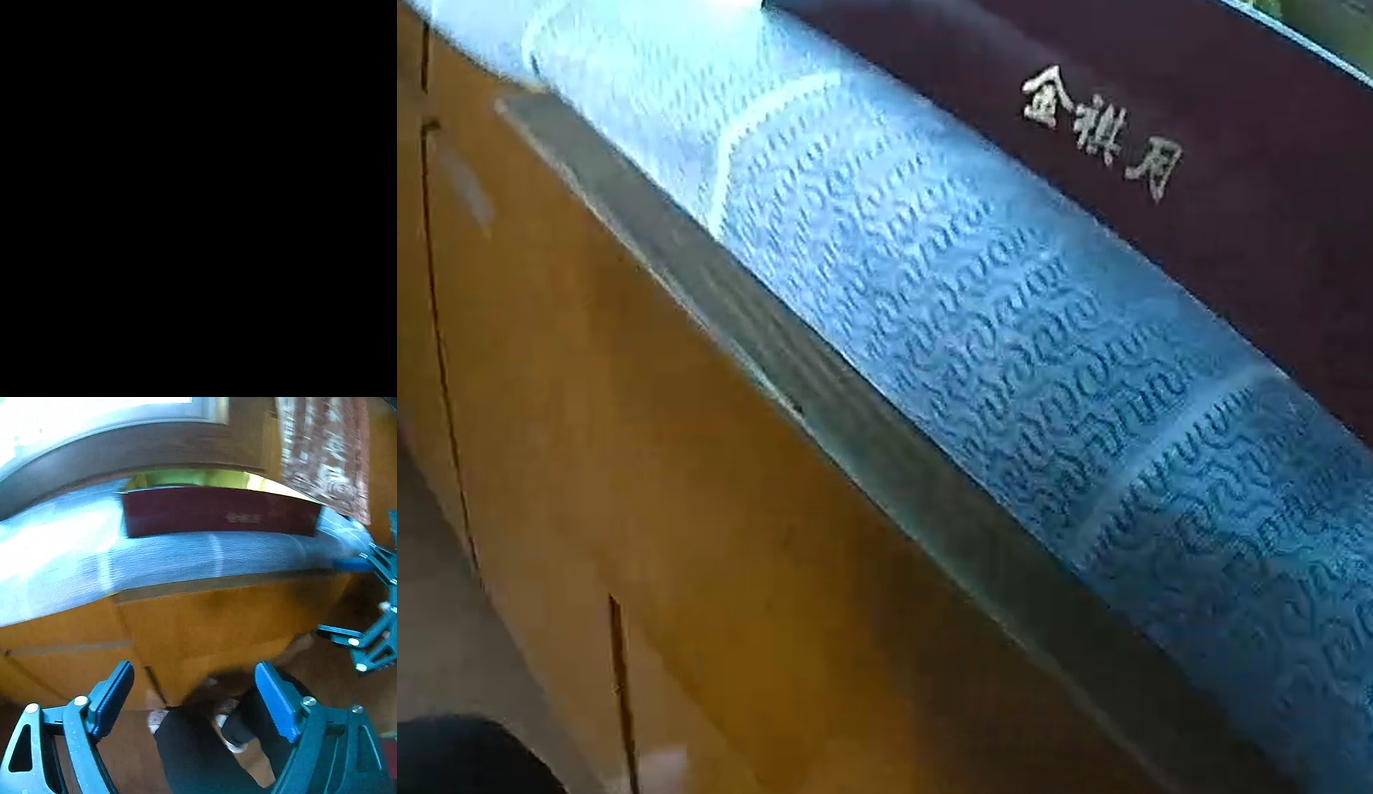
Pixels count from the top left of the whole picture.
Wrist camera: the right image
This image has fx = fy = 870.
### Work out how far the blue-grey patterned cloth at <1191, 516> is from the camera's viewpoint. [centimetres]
Around 12.2 centimetres.

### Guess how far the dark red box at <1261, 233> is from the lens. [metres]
The dark red box at <1261, 233> sits about 0.142 metres away.

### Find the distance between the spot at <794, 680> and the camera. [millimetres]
About 191 millimetres from the camera.

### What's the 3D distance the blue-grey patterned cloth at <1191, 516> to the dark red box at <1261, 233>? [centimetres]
That's roughly 5.6 centimetres.

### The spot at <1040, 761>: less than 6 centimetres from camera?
no

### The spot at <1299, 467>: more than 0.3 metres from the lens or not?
no

